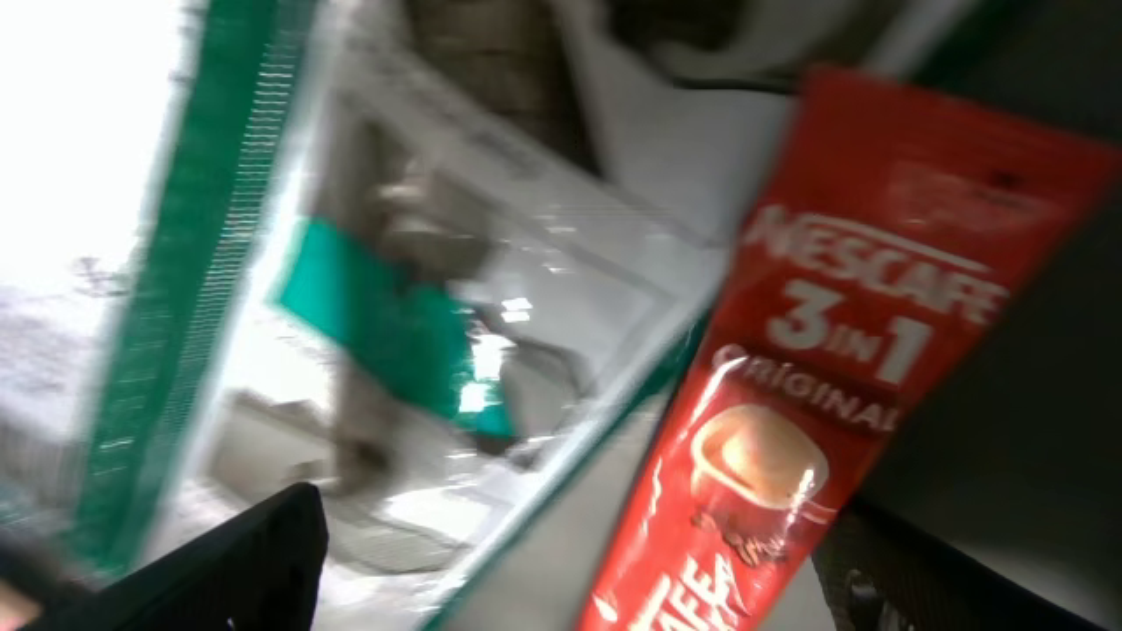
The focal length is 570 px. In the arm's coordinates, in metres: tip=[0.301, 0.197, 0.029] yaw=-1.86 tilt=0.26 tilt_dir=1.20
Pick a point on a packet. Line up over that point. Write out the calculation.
Packet: at (930, 195)
Going straight down, the gripper lands at: (574, 477)
Offset right in the image ≈ 0.043 m
Offset up in the image ≈ 0.057 m
Image right, in the arm's axes = (cos(yaw), sin(yaw)) = (cos(-1.86), sin(-1.86)) = (-0.285, -0.958)
Image up, in the arm's axes = (-sin(yaw), cos(yaw)) = (0.958, -0.285)
Move = offset right × image right + offset up × image up = 0.043 × (-0.285, -0.958) + 0.057 × (0.958, -0.285) = (0.042, -0.057) m
Target = tip + move = (0.301, 0.197) + (0.042, -0.057) = (0.343, 0.140) m
Distance to move = √(0.042² + (-0.057)²) = 0.071 m
Already lined up (within 0.02 m)? 0.071 ≥ 0.02, so no
